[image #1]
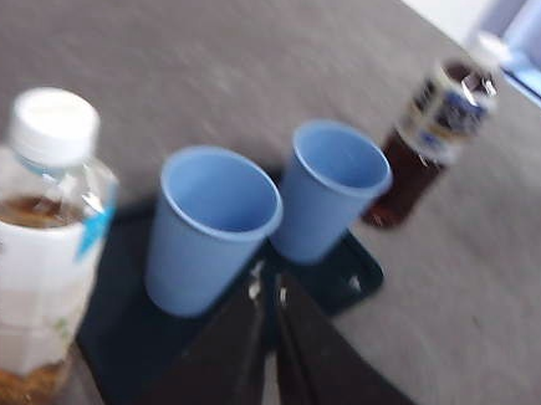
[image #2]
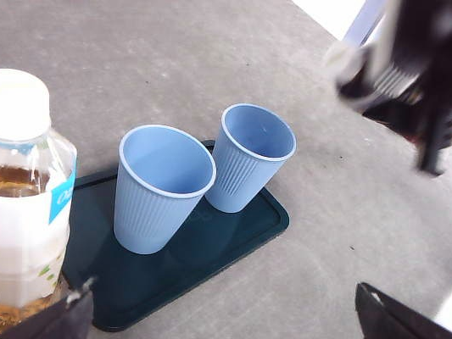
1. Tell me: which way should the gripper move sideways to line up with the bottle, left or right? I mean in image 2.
Left
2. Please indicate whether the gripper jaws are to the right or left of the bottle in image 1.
Right
